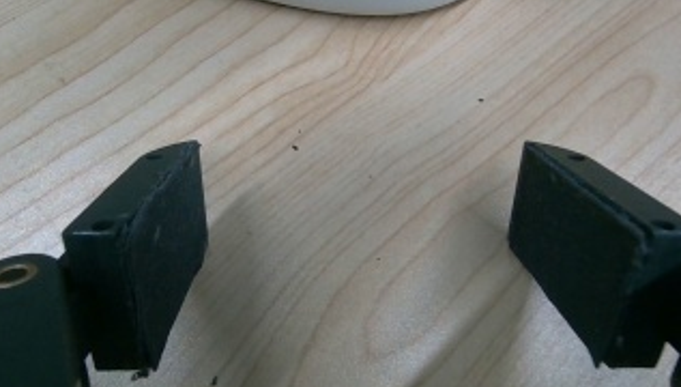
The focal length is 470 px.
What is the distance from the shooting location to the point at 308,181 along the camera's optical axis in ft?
0.365

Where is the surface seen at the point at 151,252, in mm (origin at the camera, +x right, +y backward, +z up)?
(-29, -70, -9)

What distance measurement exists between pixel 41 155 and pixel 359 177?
0.078m

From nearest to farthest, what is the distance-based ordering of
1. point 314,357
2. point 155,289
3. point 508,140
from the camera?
point 155,289, point 314,357, point 508,140

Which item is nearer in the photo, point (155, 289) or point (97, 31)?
point (155, 289)

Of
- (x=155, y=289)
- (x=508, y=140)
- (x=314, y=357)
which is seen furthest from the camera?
(x=508, y=140)

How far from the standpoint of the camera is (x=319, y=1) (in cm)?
12.6

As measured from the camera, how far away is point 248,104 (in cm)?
11.9

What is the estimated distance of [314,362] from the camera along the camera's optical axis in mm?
95

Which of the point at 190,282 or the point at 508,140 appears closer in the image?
the point at 190,282

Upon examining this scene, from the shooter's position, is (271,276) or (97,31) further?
(97,31)

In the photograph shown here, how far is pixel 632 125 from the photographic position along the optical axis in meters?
0.121

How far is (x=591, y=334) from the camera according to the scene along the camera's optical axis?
7.5 centimetres

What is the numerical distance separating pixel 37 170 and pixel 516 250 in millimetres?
114

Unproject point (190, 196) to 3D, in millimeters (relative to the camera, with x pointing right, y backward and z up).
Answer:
(-28, -86, -1)

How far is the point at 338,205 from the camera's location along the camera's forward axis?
0.358 feet

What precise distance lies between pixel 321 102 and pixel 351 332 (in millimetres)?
58

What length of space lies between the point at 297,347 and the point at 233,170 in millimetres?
44

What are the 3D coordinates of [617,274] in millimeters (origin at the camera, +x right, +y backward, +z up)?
(40, -69, -12)

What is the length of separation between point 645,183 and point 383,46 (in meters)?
0.075

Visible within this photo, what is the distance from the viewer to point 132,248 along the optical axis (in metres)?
0.064

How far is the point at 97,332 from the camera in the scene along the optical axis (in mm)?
67

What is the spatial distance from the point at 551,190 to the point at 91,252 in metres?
0.075
